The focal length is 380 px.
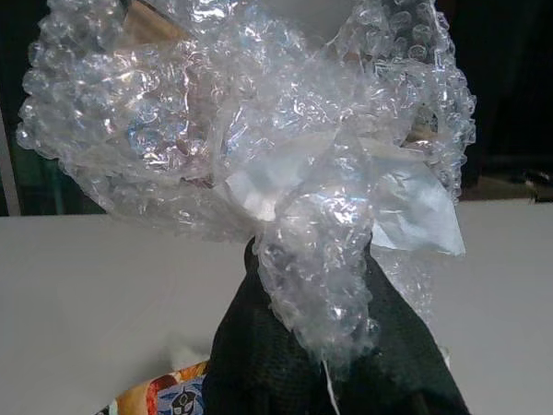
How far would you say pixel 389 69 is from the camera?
0.106m

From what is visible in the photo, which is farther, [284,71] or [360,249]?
[284,71]

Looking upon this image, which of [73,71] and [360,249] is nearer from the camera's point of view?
[360,249]

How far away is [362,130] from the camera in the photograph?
97mm

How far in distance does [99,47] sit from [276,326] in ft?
0.293

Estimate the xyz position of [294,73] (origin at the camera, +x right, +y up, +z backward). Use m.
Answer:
(0.005, 0.036, -0.100)

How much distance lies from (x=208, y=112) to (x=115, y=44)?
3.4 cm

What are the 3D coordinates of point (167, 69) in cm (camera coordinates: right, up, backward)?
(-2.9, 3.6, -10.0)

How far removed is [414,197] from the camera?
0.326 ft

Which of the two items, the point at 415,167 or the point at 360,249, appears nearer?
the point at 360,249

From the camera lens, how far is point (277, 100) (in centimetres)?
9.4

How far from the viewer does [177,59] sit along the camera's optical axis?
10.0 centimetres

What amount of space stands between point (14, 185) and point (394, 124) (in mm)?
1337

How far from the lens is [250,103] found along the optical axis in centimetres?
9.3

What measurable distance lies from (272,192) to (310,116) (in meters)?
0.027

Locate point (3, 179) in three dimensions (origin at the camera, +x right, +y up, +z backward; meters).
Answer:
(-0.828, 0.085, -1.132)

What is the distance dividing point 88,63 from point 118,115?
0.017m

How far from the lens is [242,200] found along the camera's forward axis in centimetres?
7.9

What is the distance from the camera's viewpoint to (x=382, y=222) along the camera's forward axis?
0.096 meters

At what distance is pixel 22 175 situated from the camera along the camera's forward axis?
115.9 cm

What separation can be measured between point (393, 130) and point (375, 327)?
0.059 metres
